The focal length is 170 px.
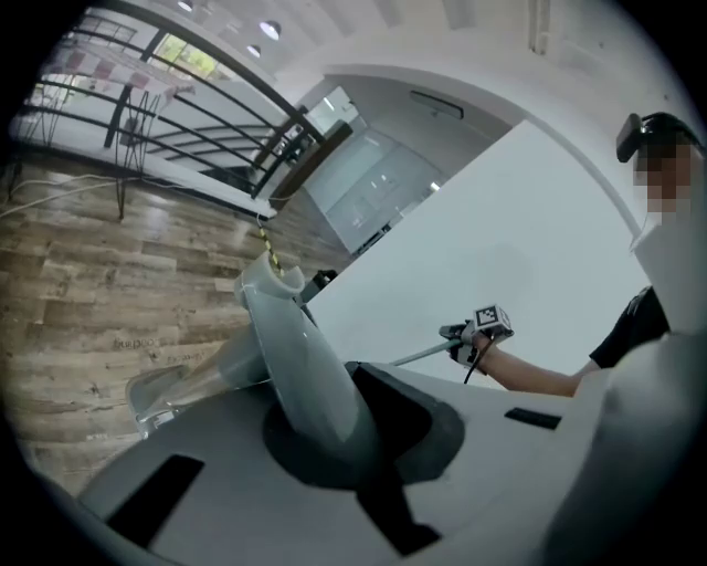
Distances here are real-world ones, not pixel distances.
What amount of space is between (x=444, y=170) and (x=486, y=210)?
2643 mm

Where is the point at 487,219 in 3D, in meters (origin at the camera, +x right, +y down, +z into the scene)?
(0.669, -0.312, 0.693)

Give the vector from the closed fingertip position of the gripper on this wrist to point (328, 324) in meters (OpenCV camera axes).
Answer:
(-0.192, 0.240, 0.982)

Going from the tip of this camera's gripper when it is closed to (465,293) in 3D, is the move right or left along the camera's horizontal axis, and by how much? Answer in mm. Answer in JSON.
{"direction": "right", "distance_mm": 527}

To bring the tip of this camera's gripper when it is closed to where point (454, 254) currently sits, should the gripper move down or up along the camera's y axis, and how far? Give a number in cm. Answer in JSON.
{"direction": "up", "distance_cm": 18.5}

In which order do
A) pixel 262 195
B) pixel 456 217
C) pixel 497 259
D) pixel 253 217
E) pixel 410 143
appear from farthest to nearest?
pixel 410 143, pixel 262 195, pixel 253 217, pixel 456 217, pixel 497 259

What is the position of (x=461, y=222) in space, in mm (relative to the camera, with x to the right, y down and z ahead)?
(545, -301, 758)

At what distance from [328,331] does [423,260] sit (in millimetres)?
743

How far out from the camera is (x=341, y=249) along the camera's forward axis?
3080 mm

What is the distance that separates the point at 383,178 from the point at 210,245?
3395 mm

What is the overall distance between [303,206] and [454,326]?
10.654 ft

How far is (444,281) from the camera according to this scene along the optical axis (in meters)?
0.783

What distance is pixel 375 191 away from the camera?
129.08 inches

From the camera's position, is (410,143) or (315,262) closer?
(315,262)

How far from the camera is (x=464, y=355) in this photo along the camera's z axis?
342 mm

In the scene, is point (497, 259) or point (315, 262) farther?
point (315, 262)

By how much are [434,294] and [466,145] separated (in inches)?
118.12

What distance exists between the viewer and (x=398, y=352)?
33.91 inches

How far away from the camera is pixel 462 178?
29.82 inches

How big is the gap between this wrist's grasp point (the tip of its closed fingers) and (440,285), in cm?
79.9

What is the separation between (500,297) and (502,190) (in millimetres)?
567

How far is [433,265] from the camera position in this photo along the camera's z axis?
0.814 m

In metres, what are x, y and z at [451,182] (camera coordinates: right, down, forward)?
(0.536, -0.552, 0.788)

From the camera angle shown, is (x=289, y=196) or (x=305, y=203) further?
(x=305, y=203)

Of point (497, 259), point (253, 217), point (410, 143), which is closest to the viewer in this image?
point (497, 259)

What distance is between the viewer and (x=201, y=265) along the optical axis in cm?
77.3

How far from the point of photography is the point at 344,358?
3.333 ft
